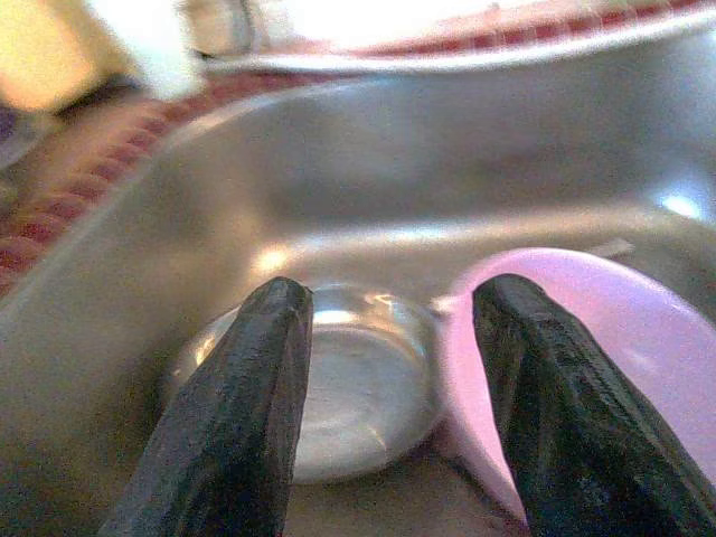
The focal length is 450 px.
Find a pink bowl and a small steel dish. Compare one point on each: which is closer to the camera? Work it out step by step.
Pink bowl: pixel (639, 333), depth ≈ 22.7 cm
Small steel dish: pixel (358, 392), depth ≈ 28.0 cm
Depths: 22.7 < 28.0
Answer: pink bowl
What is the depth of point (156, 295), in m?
0.283
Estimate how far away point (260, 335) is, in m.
0.074
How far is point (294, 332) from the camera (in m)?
0.082
